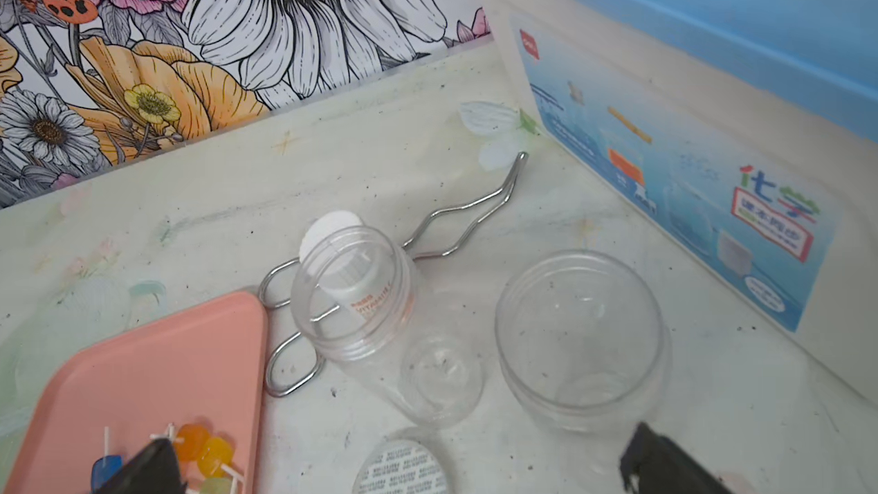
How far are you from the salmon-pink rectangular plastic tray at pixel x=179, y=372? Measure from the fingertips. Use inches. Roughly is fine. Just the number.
13
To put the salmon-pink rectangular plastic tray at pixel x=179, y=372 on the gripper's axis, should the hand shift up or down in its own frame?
down
